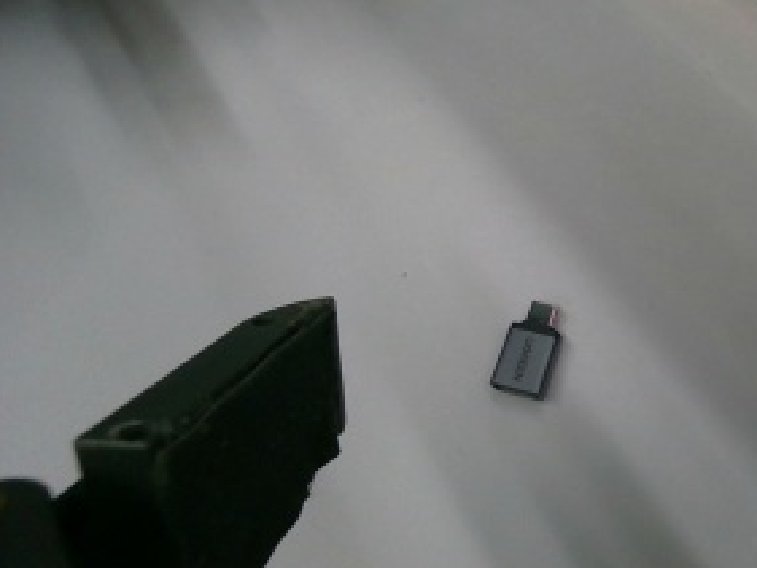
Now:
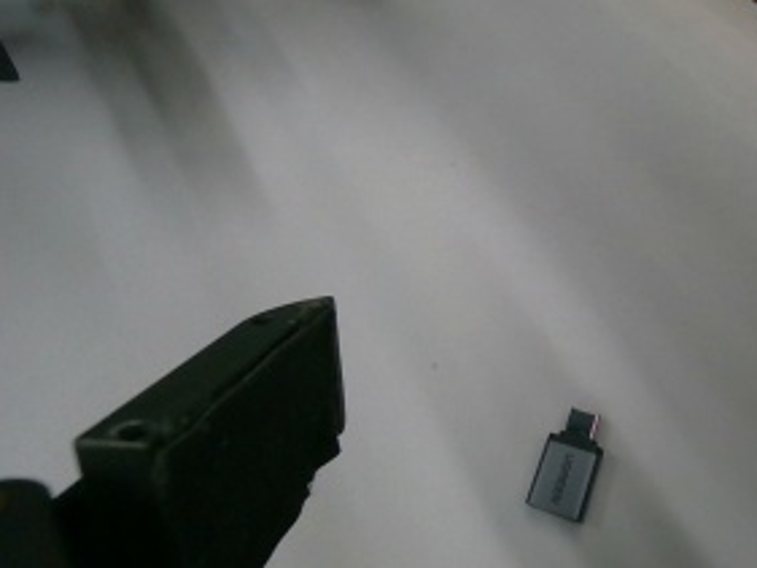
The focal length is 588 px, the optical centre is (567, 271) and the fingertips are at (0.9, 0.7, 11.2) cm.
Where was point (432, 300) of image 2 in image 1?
[402, 218]
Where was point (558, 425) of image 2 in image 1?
[520, 316]
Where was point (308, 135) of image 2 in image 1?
[282, 79]
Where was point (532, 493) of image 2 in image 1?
[496, 374]
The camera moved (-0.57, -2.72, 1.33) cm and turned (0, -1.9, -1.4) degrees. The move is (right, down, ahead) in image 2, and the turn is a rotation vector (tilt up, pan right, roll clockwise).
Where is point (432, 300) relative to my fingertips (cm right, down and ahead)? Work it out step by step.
Same point in image 1: (402, 218)
Lens distortion: small
Corrected for the turn = (402, 218) rotated by (0, 1.9, 1.4) degrees = (424, 215)
Shift in y = 215 − 300 = -85 px
Pixels from centre = 215 − 271 = -56 px
Depth = (focal length × move down − pixels from centre × move ahead) / shift = (588 × (-2.72) − (-56) × 1.33) / (-85) = (-1599.36 − (-74.48)) / (-85) = -1524.88 / (-85) = 17.9 cm
Right of the camera = (x − centre x) × depth / focal length = (432 − 567) × 17.9 / 588 = -4.1 cm
Down from the camera = (y − centre y) × depth / focal length = (300 − 271) × 17.9 / 588 = 0.9 cm
Offset = (right, down, depth) − fingertips = (-4.1, 0.9, 17.9) − (0.9, 0.7, 11.2) = (-5.0, 0.2, 6.7) cm
If I closed now, would that point be between the fingertips? no
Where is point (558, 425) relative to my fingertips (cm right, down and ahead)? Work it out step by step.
Same point in image 1: (520, 316)
Lens distortion: small
Corrected for the turn = (520, 316) rotated by (0, 1.9, 1.4) degrees = (538, 315)
Shift in y = 315 − 425 = -110 px
Pixels from centre = 315 − 271 = 44 px
Depth = (focal length × move down − pixels from centre × move ahead) / shift = (588 × (-2.72) − 44 × 1.33) / (-110) = (-1599.36 − 58.52) / (-110) = -1657.88 / (-110) = 15.1 cm
Right of the camera = (x − centre x) × depth / focal length = (558 − 567) × 15.1 / 588 = -0.2 cm
Down from the camera = (y − centre y) × depth / focal length = (425 − 271) × 15.1 / 588 = 4.0 cm
Offset = (right, down, depth) − fingertips = (-0.2, 4.0, 15.1) − (0.9, 0.7, 11.2) = (-1.1, 3.3, 3.9) cm
If I closed now, would that point be between the fingertips? no
